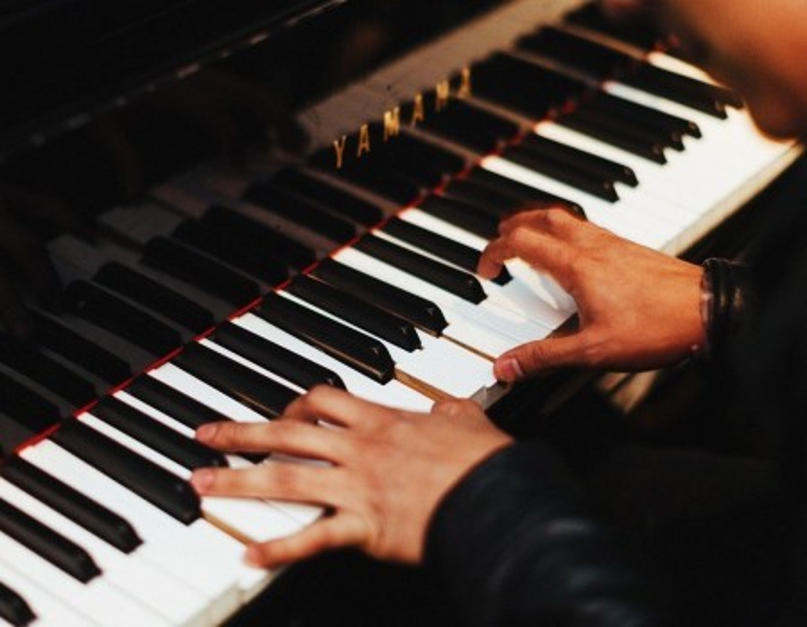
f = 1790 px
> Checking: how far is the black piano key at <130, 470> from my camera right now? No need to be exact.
91 cm.
